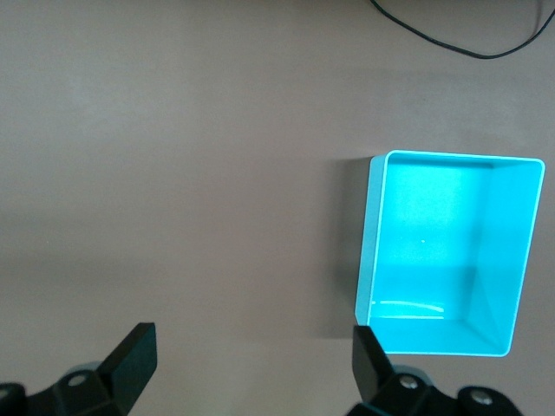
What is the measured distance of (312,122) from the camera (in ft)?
1.827

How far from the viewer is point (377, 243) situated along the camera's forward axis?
48.9 centimetres

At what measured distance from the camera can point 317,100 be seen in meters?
0.551

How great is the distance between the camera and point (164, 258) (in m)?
0.589

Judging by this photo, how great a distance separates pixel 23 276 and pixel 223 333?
364mm

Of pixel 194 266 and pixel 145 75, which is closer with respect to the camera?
pixel 145 75

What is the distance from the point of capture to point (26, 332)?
603 mm

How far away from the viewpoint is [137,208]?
57.1cm

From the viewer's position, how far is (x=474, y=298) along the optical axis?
62.4 centimetres

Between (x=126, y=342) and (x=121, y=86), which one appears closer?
(x=126, y=342)

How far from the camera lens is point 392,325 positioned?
1.998 feet

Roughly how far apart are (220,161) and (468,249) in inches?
18.60

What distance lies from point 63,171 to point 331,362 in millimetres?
589

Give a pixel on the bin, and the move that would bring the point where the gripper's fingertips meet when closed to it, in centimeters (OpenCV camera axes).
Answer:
(368, 250), offset (15.5, 0.7, 37.5)

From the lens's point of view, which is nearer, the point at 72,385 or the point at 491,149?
the point at 72,385

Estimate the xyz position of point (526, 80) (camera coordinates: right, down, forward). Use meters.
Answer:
(0.415, -0.217, 0.558)

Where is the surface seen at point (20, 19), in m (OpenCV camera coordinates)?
(-0.395, -0.290, 0.509)

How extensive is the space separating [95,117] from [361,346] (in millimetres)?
564
